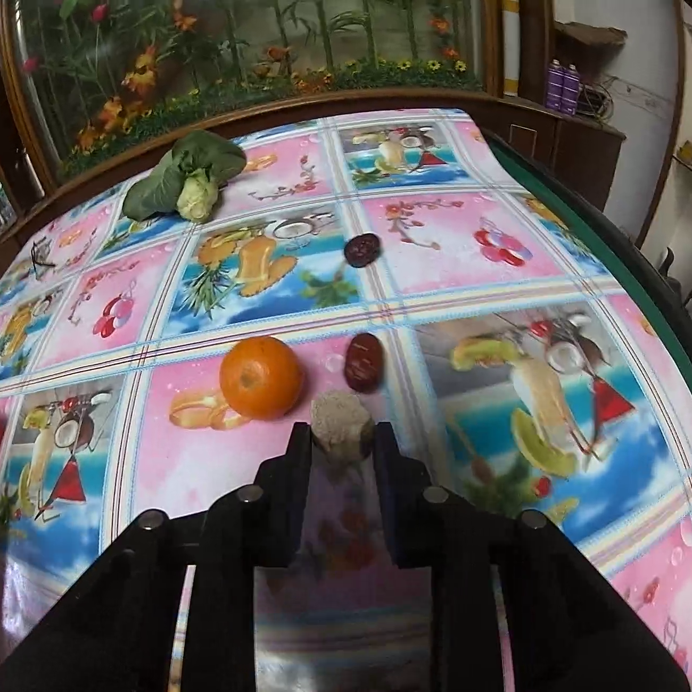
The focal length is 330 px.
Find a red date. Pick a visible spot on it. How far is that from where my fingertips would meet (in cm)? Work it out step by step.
Where the fingertips would meet: at (342, 441), depth: about 12.9 cm
Red date: at (363, 362), depth: about 13.4 cm
Forward = object depth - fingertip depth = 13.4 - 12.9 = 0.5 cm
Right of the fingertips: about 0.9 cm
Down from the fingertips: about -3.2 cm
Total distance = sqrt(forward^2 + right^2 + down^2) = sqrt(0.5^2 + 0.9^2 + (-3.2)^2) = 3.4 cm
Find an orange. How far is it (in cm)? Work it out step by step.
Pixel: (261, 377)
Opposite edges: (262, 336), (262, 420)
Size in pixels = 420 - 336 = 84 px
Physical size: about 3.3 cm
Depth = focal length * physical size / size in pixels = 330 * 3.3 / 84 = 13.0 cm
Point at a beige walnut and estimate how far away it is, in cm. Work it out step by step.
Pixel: (342, 420)
Opposite edges: (328, 390), (357, 462)
Size in pixels = sqrt((357 - 328)^2 + (462 - 390)^2) = 78 px
Physical size: about 2.9 cm
Depth = focal length * physical size / size in pixels = 330 * 2.9 / 78 = 12.3 cm
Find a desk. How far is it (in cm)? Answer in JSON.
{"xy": [503, 223], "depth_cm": 21.5}
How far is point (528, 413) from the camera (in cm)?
12.4
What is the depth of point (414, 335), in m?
0.16
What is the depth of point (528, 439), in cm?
11.6
